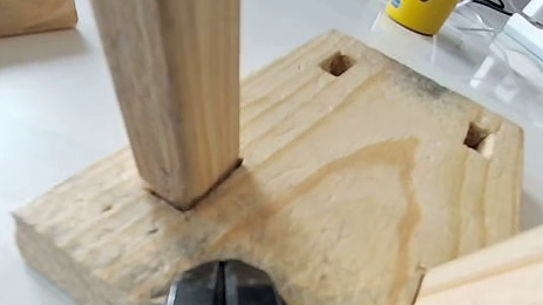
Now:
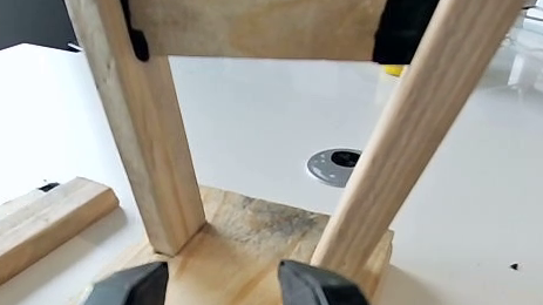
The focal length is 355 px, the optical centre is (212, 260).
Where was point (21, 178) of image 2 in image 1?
out of view
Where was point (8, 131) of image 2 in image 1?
out of view
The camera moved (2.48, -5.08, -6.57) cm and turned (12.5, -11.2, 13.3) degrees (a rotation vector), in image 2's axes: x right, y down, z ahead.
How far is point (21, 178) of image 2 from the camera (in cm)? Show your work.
Match in image 1: out of view, so can't triangulate
Depth ≈ 33.6 cm
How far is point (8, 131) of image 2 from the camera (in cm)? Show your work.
Match in image 1: out of view, so can't triangulate
Depth ≈ 42.2 cm
